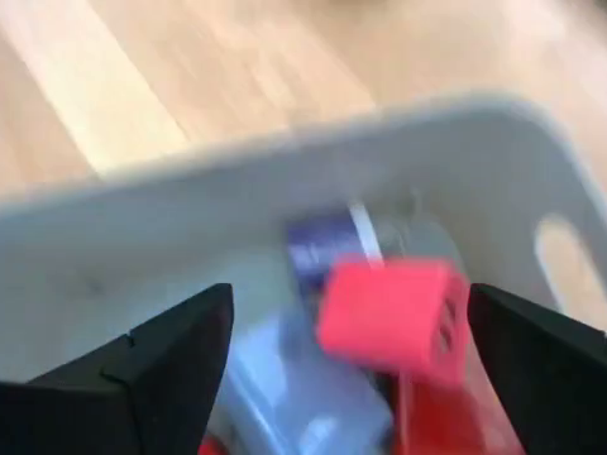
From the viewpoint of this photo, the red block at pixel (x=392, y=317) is 12.0 centimeters away.
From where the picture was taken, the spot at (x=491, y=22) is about 23.7 centimeters away.
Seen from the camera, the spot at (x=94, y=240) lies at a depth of 13.9 centimeters.
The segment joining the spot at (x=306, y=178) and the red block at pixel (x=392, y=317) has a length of 5.2 centimeters.
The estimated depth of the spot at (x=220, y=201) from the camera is 13.5 centimeters.
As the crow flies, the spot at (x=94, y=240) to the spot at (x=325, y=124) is 12.4 centimeters.
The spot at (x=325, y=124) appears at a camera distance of 21.2 centimeters.
